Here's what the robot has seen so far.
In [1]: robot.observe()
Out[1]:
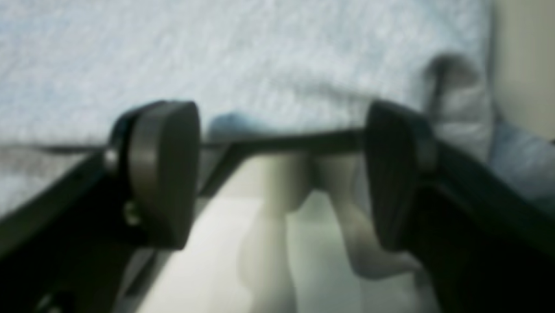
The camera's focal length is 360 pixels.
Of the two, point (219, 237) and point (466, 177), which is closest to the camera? Point (466, 177) is closest.
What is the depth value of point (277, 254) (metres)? 0.175 meters.
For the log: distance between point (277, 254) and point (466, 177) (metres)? That's roughly 0.118 meters.
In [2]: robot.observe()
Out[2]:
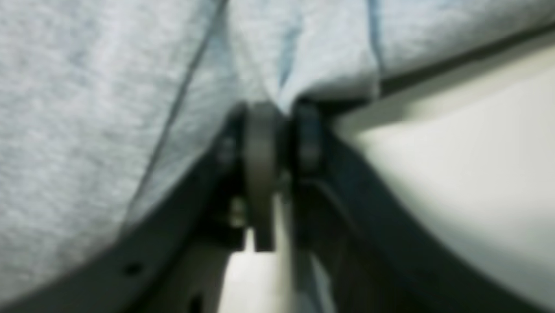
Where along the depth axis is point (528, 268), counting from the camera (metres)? The camera is 0.110 meters from point (528, 268).
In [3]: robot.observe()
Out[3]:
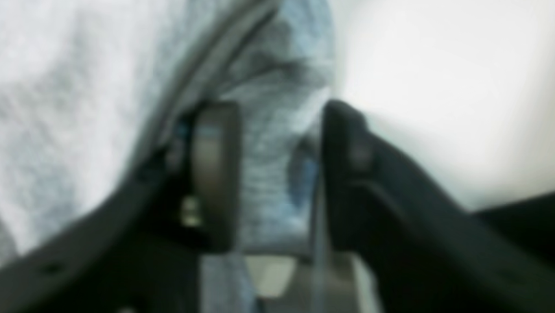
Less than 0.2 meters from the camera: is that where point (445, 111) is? yep
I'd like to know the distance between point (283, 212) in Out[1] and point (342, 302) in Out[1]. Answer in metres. Just about 0.050 meters.
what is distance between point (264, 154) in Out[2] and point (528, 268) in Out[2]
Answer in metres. It's about 0.090 meters.
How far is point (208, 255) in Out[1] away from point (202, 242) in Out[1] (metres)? I'd say 0.007 meters.
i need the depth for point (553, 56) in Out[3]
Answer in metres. Around 0.112 meters.
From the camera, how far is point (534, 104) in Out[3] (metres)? I'd say 0.114 meters.
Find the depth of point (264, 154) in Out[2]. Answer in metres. I'd say 0.090 meters.
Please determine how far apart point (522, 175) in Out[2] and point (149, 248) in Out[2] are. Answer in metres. My estimate is 0.114 meters.
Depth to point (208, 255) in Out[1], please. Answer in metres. 0.176 meters, roughly.
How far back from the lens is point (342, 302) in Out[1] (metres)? Estimated at 0.171 meters.
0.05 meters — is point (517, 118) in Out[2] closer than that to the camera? nope
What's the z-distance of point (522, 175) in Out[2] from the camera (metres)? Somewhere near 0.114 meters.
